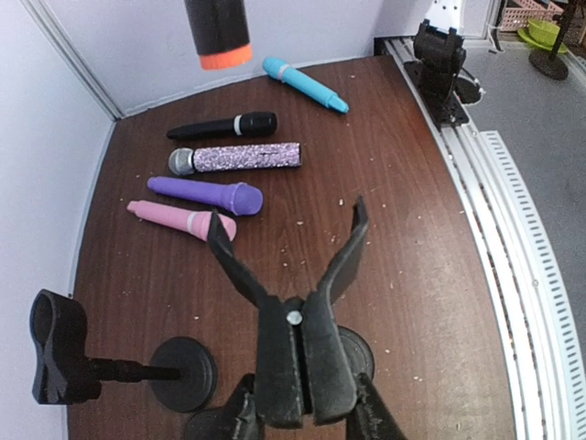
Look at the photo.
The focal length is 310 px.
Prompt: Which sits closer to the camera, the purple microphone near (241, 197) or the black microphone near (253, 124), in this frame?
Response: purple microphone

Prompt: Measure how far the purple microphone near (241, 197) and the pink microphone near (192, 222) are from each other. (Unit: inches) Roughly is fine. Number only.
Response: 3

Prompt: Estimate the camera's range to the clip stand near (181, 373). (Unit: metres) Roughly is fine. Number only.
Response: 0.37

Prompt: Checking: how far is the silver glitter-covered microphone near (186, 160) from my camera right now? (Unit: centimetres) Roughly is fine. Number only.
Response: 50

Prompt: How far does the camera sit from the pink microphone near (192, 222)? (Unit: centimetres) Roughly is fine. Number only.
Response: 45

